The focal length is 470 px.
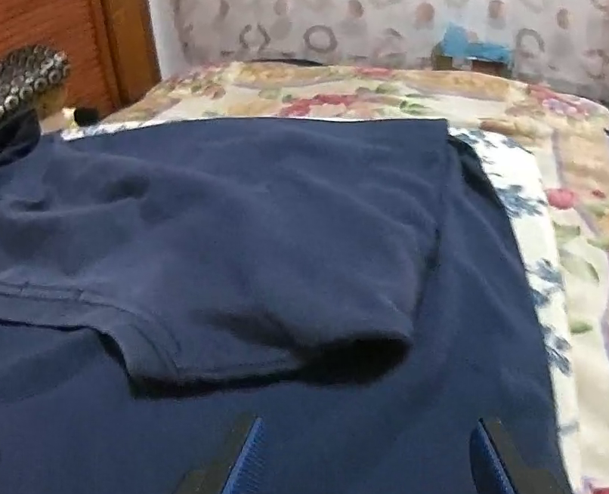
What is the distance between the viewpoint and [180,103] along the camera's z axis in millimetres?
1239

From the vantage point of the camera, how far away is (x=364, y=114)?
1102 mm

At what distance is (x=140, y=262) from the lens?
0.236 m

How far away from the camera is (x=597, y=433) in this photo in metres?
0.380

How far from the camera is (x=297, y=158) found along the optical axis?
0.989 ft

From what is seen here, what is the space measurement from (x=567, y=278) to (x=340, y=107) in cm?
74.9

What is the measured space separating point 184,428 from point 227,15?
2.246m

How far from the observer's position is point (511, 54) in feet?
5.399

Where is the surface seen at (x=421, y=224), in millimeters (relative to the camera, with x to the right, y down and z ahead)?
(58, -12, 229)

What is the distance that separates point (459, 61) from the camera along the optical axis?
1.681 metres

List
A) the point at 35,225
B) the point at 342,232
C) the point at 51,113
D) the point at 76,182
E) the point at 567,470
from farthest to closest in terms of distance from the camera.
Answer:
the point at 51,113, the point at 76,182, the point at 35,225, the point at 342,232, the point at 567,470

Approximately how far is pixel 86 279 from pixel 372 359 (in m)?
0.158

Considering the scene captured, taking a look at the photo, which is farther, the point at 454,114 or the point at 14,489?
the point at 454,114

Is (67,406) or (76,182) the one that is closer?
(67,406)

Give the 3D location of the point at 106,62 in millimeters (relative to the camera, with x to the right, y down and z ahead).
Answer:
(-637, -593, 1303)

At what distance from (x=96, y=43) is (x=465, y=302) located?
56.70 inches

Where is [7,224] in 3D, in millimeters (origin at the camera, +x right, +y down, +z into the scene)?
(-198, -21, 265)

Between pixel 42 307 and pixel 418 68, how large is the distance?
198.6 cm

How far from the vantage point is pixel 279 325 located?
18.0 centimetres

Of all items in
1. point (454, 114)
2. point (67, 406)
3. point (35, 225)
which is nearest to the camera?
point (67, 406)

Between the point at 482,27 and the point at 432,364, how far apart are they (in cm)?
194.9

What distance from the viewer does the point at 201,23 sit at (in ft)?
6.878

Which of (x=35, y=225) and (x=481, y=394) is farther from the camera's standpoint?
(x=35, y=225)
